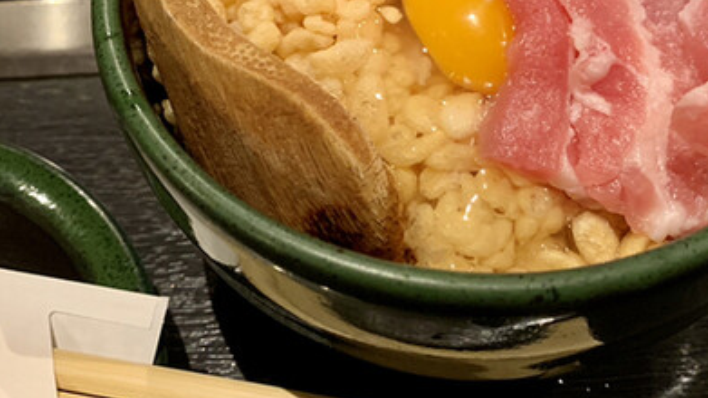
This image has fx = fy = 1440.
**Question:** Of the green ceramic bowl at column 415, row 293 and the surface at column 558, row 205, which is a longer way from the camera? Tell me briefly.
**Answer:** The surface at column 558, row 205, it's more distant.

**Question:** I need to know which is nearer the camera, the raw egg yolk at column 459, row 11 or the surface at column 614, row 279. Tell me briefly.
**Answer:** The surface at column 614, row 279 is nearer the lens.

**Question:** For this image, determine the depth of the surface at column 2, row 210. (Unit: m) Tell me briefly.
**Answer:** About 0.296 meters.

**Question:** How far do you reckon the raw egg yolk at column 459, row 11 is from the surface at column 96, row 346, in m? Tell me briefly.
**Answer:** Just about 0.100 meters.

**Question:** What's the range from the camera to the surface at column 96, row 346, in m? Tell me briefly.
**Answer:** Depth: 0.274 meters.

